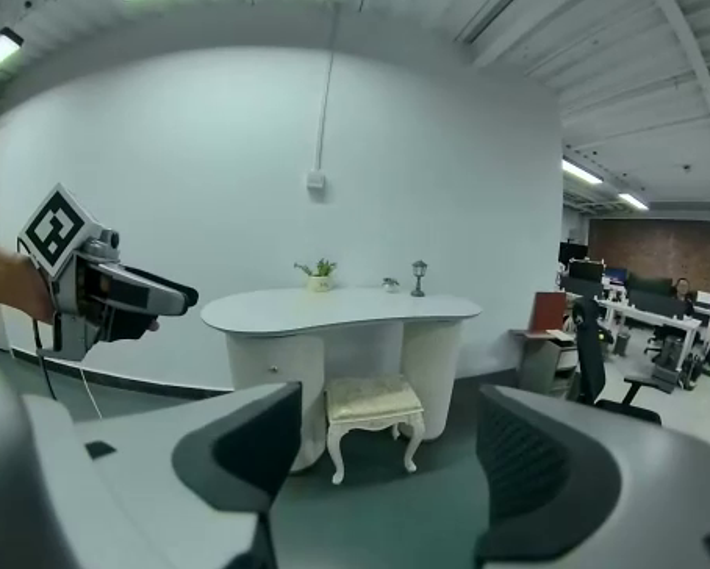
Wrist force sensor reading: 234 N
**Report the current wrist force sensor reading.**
234 N

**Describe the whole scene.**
A white desk with a curved top stands against a plain wall, with small potted plants and a lantern-shaped ornament on it and a cushioned stool in front. Gripper jaws fill the bottom of the view, and another gripper with a black-and-white square marker is held up on the left. On the right, an open office area has desks, black chairs and a person sitting in the background.

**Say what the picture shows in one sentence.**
A gripper's camera looks toward a white vanity-style desk with a cushioned stool against a wall, with office workstations off to the right.

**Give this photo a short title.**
White curved desk and stool in an office

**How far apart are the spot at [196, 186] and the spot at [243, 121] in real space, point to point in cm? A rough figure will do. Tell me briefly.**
44 centimeters or so.

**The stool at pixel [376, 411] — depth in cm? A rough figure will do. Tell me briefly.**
Looks like 84 centimeters.

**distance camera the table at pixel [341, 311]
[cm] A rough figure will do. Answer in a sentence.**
The depth is 92 centimeters.

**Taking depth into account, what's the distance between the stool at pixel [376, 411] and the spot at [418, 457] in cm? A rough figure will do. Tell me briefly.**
Straight line: 50 centimeters.

